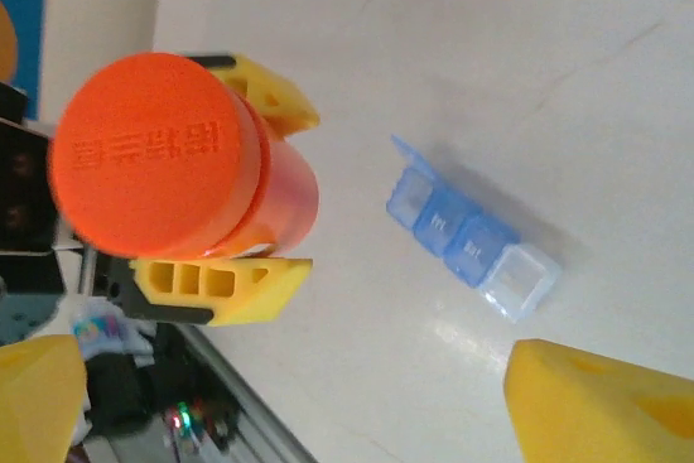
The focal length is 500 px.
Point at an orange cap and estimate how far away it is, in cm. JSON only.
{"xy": [157, 154], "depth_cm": 11.6}
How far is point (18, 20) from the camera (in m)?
0.649
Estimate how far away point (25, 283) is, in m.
0.212
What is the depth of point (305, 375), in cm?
45.6
